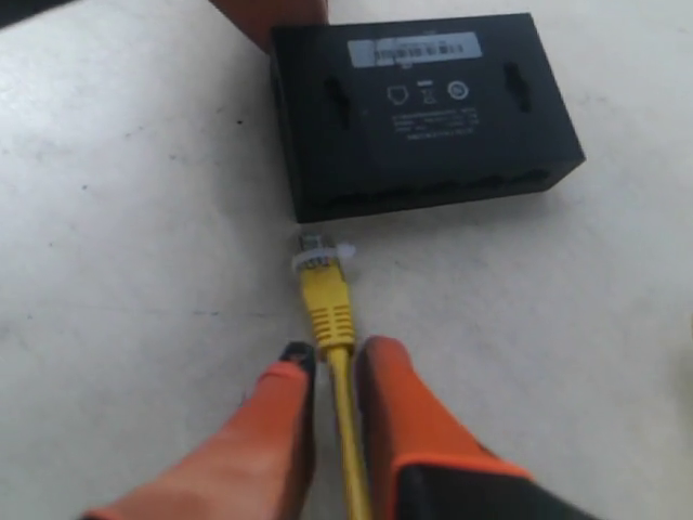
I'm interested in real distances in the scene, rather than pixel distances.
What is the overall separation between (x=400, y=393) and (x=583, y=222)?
0.359 feet

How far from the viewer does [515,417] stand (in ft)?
0.482

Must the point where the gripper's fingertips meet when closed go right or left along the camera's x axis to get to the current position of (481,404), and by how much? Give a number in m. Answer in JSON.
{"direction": "right", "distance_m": 0.038}

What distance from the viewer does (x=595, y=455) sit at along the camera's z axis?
14.7 cm

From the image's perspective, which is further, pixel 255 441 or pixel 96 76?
pixel 96 76

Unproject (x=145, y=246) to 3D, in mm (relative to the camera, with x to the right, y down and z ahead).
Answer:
(-55, 3, 148)

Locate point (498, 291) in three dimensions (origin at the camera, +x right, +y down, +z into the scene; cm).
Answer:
(4.6, 1.6, 15.9)

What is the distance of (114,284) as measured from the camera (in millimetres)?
144

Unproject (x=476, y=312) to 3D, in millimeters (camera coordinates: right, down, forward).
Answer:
(38, 22, 156)

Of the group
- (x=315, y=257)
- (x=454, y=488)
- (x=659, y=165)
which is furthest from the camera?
(x=659, y=165)

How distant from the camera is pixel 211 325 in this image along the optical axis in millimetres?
143

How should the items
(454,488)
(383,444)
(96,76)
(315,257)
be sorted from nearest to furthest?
(454,488) < (383,444) < (315,257) < (96,76)

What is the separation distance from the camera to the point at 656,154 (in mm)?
186

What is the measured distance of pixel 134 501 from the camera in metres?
0.061

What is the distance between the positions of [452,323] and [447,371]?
1.4 cm

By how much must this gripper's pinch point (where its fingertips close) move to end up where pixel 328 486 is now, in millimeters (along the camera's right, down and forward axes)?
(-4, 30, 14)

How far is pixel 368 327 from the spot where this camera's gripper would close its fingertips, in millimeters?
31

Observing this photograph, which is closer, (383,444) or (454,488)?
(454,488)

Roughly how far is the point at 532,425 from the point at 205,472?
0.107m

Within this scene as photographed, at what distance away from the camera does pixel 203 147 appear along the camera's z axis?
161 millimetres

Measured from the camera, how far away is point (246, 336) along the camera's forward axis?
0.144m

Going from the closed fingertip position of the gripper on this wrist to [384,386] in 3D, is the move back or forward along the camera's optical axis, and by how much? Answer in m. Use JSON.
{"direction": "back", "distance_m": 0.026}

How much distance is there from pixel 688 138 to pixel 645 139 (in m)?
0.017

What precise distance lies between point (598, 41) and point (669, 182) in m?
0.059

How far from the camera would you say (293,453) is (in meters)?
0.077

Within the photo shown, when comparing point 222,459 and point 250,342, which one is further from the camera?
point 250,342

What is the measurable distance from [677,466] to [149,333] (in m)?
0.149
